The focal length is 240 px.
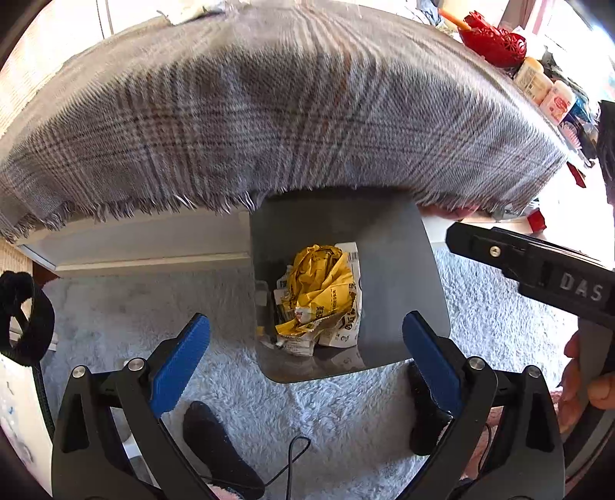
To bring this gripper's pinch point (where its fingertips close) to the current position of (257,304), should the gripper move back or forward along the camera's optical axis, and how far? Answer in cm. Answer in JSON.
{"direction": "forward", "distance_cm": 6.8}

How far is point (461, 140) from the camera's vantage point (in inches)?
6.81

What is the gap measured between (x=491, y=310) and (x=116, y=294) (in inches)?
35.51

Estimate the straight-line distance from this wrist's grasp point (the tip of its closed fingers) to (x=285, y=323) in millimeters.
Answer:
65

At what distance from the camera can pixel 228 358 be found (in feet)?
1.230

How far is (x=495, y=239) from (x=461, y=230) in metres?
0.024

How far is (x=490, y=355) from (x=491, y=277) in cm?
21.3

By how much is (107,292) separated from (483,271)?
92.9cm

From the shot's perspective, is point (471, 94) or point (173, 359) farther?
point (471, 94)

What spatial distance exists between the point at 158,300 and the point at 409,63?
51.7 centimetres

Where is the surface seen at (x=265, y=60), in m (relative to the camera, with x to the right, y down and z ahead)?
(-0.024, -0.108, 0.103)

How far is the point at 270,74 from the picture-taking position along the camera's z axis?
111mm

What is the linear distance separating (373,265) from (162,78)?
0.234m

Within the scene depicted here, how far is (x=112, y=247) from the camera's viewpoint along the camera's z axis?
335 mm

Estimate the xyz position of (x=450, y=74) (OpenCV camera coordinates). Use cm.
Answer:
(11.7, -14.3, 12.8)

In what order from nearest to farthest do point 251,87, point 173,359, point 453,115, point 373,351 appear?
point 173,359 < point 251,87 < point 453,115 < point 373,351

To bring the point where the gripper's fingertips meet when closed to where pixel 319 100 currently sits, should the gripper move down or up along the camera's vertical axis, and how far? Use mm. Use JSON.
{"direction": "up", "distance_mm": 131}

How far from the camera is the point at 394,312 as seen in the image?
0.211 metres

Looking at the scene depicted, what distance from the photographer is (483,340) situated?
0.433 m

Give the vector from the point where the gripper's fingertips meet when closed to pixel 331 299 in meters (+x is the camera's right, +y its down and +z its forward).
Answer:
(0.021, 0.009, 0.069)

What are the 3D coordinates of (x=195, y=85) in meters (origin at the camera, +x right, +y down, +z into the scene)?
(-0.068, -0.099, 0.107)

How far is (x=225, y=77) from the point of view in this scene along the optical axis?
0.107 meters

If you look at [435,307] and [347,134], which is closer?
[347,134]

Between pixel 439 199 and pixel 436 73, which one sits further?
pixel 439 199

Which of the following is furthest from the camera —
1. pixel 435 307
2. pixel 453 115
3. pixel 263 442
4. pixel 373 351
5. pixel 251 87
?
pixel 263 442

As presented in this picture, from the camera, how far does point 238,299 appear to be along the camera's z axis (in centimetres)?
41.9

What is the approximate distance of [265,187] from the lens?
0.698ft
